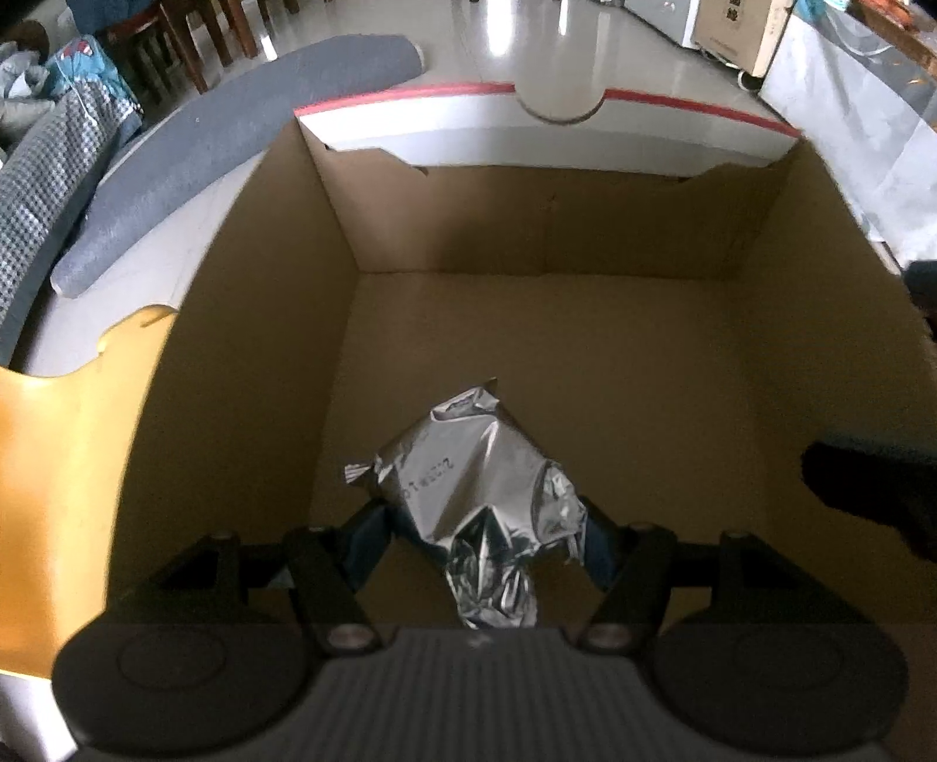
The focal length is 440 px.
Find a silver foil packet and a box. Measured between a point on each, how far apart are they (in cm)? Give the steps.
Silver foil packet: at (473, 490), depth ≈ 14.0 cm
Box: at (678, 337), depth ≈ 21.6 cm
Offset in the image plane ≈ 12.6 cm
Depth offset = 21.6 - 14.0 = 7.6 cm
Total distance = √(offset in the image plane² + depth offset²) = √(12.6² + 7.6²) = 14.7 cm
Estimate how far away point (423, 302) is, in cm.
23.3
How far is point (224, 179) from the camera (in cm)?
73.0
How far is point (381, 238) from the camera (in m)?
0.20
